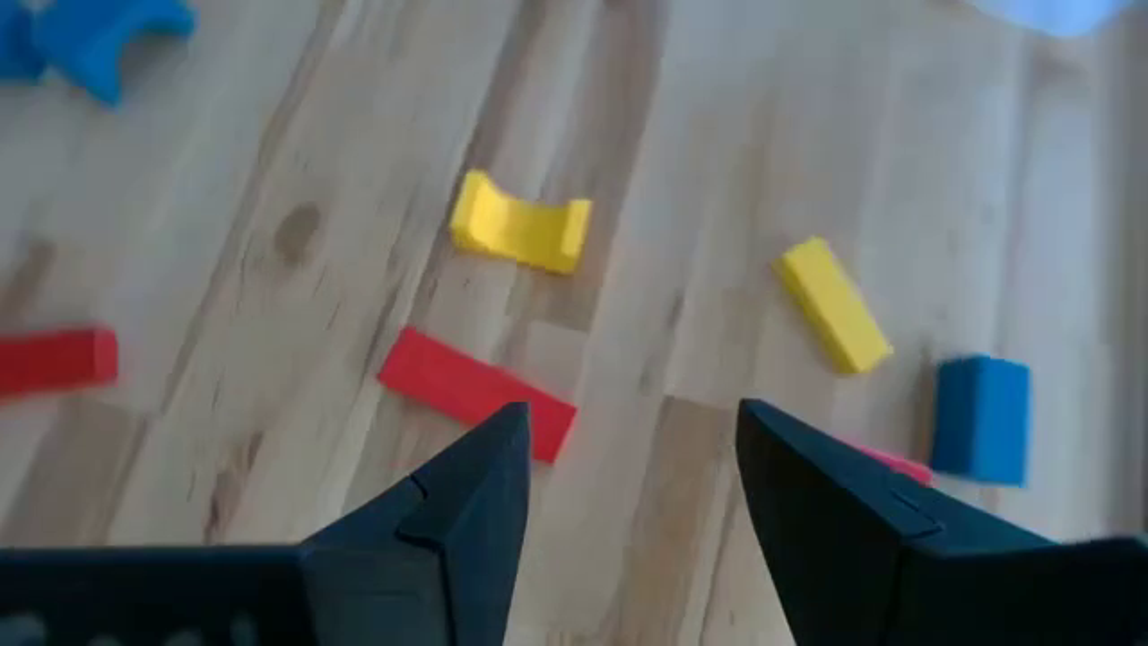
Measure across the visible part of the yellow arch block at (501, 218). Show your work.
Real span ≈ 6.5 cm
Edges: (453, 206), (584, 239)
Span in pixels = √((584 − 453)² + (239 − 206)²) = 135 px
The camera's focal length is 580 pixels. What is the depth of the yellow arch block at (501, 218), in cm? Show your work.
Distance from the camera = focal length × real span ÷ span in pixels = 580 × 6.5 ÷ 135 = 27.9 cm
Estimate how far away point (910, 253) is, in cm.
33.1
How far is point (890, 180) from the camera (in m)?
0.339
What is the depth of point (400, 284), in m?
0.288
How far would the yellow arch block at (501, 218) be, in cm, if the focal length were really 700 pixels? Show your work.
Distance from the camera = focal length × real span ÷ span in pixels = 700 × 6.5 ÷ 135 = 33.7 cm
